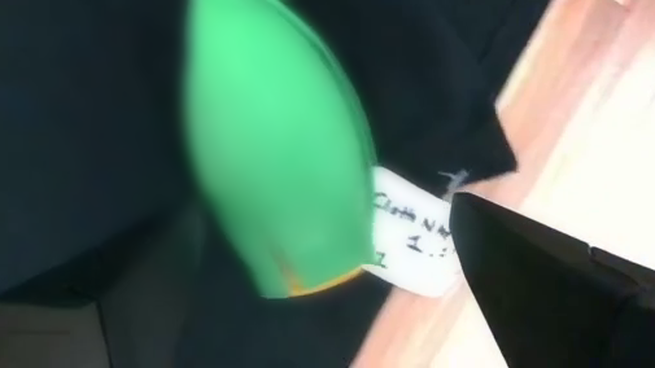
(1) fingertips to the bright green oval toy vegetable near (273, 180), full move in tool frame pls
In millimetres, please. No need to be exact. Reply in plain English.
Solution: Your fingertips get to the bright green oval toy vegetable near (273, 180) if you move the hand 16 mm left, 7 mm up and 3 mm forward.
